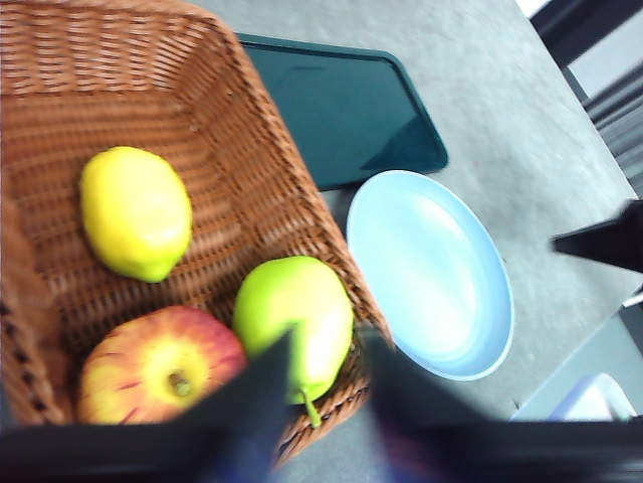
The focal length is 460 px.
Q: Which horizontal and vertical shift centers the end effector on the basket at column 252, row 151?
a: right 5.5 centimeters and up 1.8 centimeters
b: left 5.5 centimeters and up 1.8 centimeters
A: b
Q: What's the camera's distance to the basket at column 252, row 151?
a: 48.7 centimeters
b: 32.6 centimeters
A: b
